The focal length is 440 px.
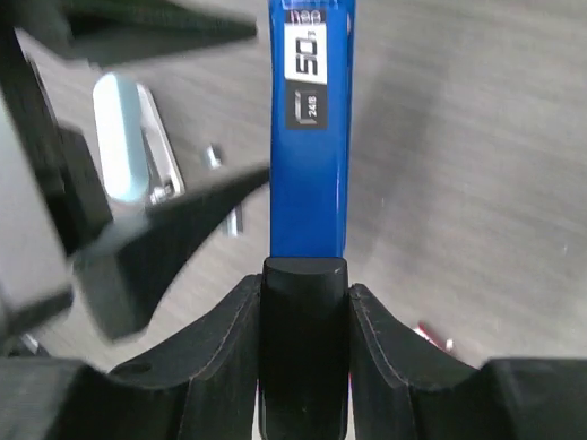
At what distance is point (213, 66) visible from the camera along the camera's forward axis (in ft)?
1.129

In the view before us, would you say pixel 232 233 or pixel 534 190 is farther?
pixel 232 233

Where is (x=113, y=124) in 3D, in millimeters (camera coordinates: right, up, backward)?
(-126, 67, -319)

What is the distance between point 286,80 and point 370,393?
3.64 inches

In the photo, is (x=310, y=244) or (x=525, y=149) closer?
(x=310, y=244)

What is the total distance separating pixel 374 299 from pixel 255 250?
0.668 feet

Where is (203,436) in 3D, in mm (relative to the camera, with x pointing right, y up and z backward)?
(-14, -34, -69)

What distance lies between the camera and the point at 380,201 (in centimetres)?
28.1

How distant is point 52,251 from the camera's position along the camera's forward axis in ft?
0.341

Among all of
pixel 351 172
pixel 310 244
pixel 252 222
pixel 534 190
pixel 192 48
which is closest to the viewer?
pixel 310 244

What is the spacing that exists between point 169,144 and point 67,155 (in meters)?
0.215

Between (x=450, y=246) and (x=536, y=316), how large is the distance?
0.199ft

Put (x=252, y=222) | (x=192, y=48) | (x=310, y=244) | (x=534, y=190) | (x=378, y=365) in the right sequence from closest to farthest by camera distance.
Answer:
(x=378, y=365)
(x=310, y=244)
(x=192, y=48)
(x=534, y=190)
(x=252, y=222)

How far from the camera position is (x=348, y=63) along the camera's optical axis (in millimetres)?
140

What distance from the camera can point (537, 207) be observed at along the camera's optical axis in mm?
242

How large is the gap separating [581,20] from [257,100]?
0.205 metres

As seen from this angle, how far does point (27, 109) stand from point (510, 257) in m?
0.237

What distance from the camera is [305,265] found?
130mm

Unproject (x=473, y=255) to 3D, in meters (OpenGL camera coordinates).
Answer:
(0.106, -0.021, -0.255)

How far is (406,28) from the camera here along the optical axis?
11.04 inches

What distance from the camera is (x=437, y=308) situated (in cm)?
26.2

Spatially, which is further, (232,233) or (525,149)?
(232,233)

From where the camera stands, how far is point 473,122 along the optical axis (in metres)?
0.260
